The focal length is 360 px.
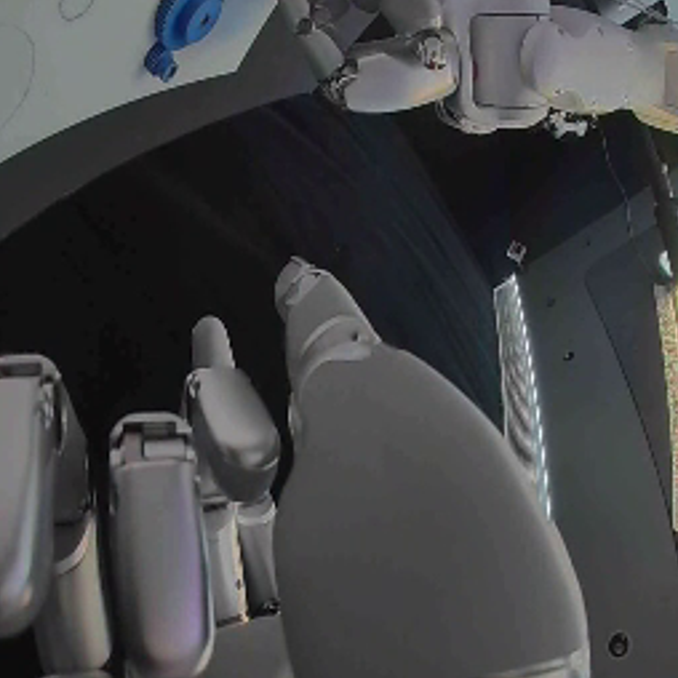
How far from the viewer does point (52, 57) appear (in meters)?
0.148

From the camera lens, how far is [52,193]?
0.802 ft

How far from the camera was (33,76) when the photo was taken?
14.4 cm

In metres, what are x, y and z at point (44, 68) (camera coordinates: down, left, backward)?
(-0.136, 0.166, -0.148)

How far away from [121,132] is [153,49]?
85 millimetres

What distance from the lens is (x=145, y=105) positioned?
11.21 inches

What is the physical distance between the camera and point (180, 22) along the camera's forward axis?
21.2 cm

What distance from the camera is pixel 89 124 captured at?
0.233 metres

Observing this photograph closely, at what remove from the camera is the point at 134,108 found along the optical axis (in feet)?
0.894

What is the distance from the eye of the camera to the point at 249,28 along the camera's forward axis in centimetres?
33.0

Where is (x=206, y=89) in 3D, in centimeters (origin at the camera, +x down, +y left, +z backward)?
(-23.2, 14.3, -36.3)

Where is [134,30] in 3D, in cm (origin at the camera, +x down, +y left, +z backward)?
(-17.7, 13.4, -19.5)

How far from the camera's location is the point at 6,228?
212mm
